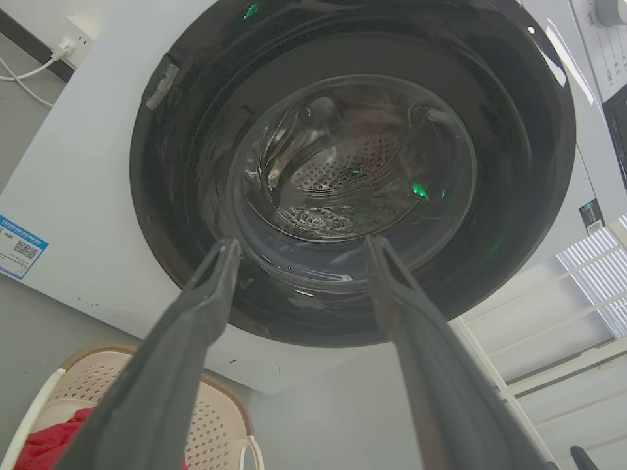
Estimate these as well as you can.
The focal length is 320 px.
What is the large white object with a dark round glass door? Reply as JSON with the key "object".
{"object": "washing machine"}
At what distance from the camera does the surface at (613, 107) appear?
39.3cm.
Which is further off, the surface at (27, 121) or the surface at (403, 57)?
The surface at (27, 121).
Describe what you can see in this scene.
The camera looks at the front of an appliance with a closed round door, with two gripper fingers reaching in from the bottom of the view. A laundry basket with small holes sits at the lower left with some cloth in it. A cable is plugged into a socket at the upper left, and there are white bars at the right.
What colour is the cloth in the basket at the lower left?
Red
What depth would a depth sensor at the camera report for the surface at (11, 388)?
42.5cm.
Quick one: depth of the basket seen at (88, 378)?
44.2cm.
